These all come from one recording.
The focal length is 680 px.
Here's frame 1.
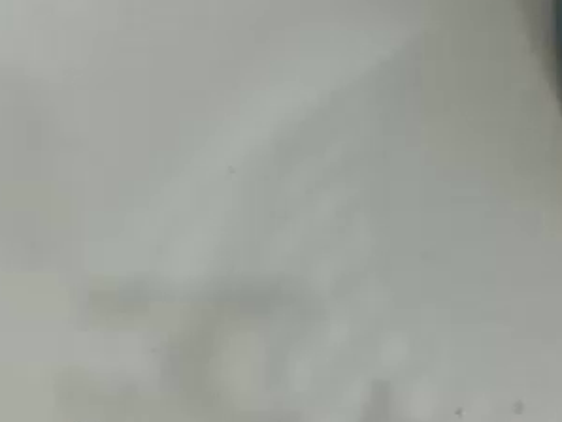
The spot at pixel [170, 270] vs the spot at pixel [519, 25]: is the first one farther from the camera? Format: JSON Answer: {"result": false}
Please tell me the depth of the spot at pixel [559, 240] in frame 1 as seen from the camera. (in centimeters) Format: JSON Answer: {"result_cm": 26.7}
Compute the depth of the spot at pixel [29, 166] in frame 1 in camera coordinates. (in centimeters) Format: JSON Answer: {"result_cm": 24.1}
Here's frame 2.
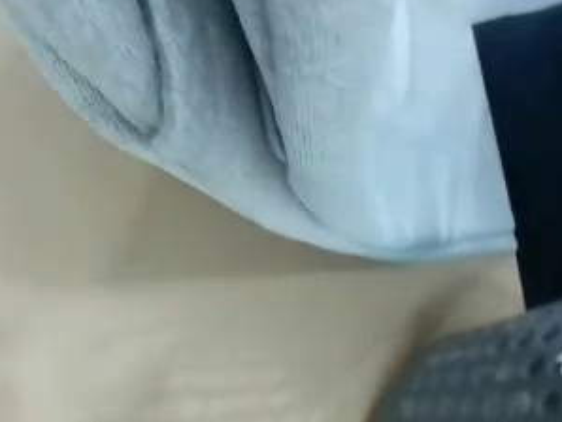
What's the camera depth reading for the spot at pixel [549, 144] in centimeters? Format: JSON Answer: {"result_cm": 54.4}
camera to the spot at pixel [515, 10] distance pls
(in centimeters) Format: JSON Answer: {"result_cm": 202.2}
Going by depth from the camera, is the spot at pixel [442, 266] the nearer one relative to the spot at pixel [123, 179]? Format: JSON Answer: {"result": false}
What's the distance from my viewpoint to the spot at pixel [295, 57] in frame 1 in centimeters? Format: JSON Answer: {"result_cm": 26.5}
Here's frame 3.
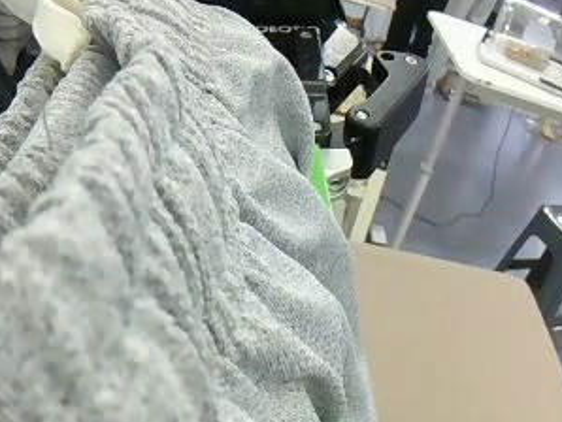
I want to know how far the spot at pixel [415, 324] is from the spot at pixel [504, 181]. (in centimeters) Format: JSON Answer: {"result_cm": 274.5}
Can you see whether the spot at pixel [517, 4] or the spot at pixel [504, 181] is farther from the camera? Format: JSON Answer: {"result": "spot at pixel [504, 181]"}
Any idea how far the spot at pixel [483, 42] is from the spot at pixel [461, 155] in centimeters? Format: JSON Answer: {"result_cm": 158.5}
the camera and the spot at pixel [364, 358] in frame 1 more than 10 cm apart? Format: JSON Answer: {"result": true}
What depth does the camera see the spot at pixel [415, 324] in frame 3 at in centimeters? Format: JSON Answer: {"result_cm": 78.2}
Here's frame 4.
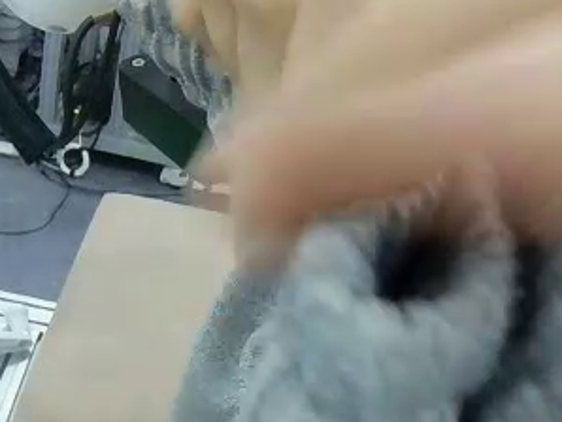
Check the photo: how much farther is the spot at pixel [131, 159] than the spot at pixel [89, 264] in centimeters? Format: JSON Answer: {"result_cm": 179.6}
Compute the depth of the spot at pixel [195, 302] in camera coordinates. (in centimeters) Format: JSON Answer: {"result_cm": 72.5}
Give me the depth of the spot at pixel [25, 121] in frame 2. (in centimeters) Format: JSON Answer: {"result_cm": 38.2}
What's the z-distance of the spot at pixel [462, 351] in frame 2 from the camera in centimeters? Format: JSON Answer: {"result_cm": 40.9}
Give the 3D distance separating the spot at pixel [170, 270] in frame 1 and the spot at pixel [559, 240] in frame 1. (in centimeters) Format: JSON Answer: {"result_cm": 15.7}
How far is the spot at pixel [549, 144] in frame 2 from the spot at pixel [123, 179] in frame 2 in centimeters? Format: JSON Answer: {"result_cm": 35.1}
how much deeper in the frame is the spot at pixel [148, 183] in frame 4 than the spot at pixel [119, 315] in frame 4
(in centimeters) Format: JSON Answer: {"result_cm": 179.3}
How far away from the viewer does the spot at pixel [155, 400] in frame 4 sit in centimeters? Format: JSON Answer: {"result_cm": 59.8}
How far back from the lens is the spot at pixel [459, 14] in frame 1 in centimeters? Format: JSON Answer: {"result_cm": 28.0}
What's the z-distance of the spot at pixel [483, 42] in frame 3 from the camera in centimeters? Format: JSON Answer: {"result_cm": 192.7}
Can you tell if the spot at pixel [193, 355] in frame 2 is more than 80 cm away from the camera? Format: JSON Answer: {"result": false}
